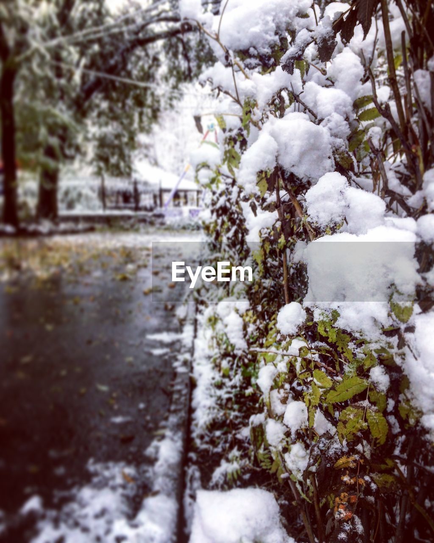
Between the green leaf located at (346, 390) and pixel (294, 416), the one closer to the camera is the green leaf located at (346, 390).
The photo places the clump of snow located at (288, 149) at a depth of 70.3 cm.
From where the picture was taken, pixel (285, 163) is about 71.2 cm away.
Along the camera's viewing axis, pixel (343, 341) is 65.0 cm out.
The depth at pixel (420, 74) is 67.3 cm.
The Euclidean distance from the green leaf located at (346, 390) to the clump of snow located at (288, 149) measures 35.3 cm.
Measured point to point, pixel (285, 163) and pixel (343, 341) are 27.7 cm apart.
